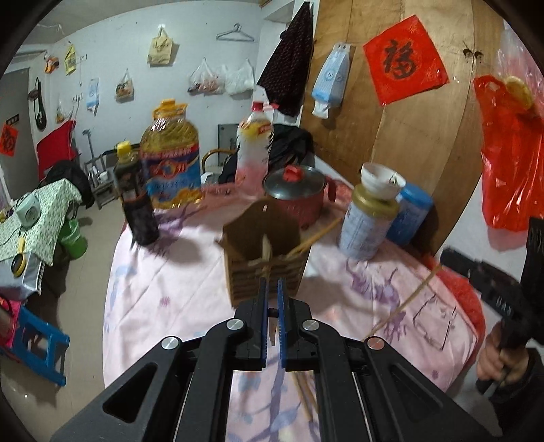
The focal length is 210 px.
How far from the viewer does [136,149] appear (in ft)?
5.872

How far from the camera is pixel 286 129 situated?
105.5 cm

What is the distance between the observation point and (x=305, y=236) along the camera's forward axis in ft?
1.883

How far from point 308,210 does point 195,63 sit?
2.282 m

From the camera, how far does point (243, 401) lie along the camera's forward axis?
0.842 ft

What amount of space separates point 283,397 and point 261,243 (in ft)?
0.924

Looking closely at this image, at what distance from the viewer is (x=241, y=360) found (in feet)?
0.201

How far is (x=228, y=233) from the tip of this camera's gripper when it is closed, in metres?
0.238

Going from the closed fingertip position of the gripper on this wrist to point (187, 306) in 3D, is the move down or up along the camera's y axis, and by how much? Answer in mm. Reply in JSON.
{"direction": "down", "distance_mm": 117}

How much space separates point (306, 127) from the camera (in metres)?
1.172

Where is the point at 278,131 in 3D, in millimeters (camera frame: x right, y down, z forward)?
(27, -541, 1036)

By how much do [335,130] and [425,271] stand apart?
78.2 cm

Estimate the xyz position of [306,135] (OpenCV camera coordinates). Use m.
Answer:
(0.188, -0.550, 1.097)

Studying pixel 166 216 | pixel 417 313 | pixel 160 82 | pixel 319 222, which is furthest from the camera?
pixel 160 82

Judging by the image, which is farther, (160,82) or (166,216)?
(160,82)

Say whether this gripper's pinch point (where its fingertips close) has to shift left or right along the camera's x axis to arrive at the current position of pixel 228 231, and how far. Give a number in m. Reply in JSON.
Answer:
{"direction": "left", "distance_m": 0.077}

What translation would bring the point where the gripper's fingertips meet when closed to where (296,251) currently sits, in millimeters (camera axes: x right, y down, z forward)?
(43, 0, 241)

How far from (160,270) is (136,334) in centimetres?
16.8

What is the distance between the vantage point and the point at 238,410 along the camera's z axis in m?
0.242

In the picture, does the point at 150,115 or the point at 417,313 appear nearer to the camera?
the point at 417,313

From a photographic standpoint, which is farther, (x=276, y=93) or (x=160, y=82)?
(x=160, y=82)

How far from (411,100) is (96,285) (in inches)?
79.18

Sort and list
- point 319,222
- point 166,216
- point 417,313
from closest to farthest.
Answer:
point 417,313 → point 166,216 → point 319,222

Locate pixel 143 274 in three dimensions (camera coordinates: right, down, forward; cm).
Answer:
(-30.1, 10.1, 41.3)

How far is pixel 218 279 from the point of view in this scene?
1.453ft

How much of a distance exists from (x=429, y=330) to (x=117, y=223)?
220.3cm

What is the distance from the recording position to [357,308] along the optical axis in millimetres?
422
